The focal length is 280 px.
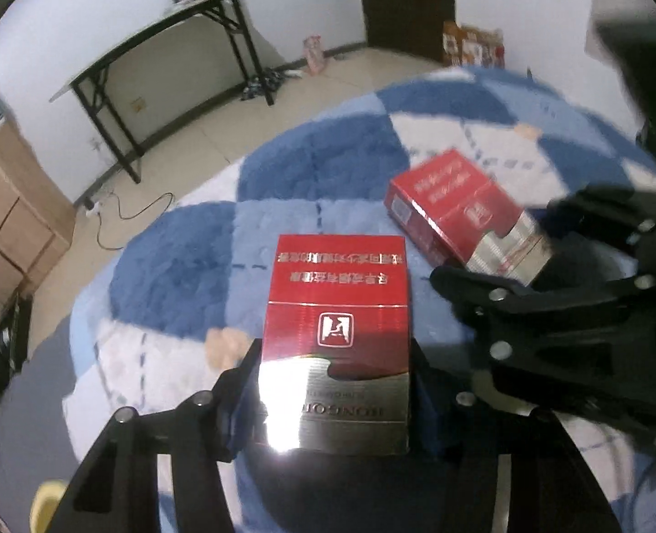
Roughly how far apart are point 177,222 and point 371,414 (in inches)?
7.29

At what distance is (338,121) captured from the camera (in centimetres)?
21.0

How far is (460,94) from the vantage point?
0.696 ft

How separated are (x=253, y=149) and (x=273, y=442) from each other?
124.0 cm

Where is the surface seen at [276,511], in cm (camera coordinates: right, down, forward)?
(-2.5, 11.6, 9.2)

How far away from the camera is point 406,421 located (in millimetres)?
74

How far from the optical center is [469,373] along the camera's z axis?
10.6 centimetres

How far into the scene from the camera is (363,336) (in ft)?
0.297

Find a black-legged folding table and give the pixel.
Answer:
[148,33]

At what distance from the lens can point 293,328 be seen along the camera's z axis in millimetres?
95

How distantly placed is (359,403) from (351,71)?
193.9 cm

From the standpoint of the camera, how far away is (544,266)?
10.0 centimetres

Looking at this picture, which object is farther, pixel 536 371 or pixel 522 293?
pixel 522 293

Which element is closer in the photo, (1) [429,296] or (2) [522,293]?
(2) [522,293]

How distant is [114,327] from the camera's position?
15.4 centimetres

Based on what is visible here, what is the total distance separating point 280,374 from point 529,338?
0.080 m

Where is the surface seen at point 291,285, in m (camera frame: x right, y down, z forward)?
(-0.014, 0.007, 0.104)

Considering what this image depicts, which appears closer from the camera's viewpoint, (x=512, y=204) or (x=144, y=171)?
(x=512, y=204)

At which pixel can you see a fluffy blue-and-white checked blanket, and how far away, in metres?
(299, 175), 0.187 metres
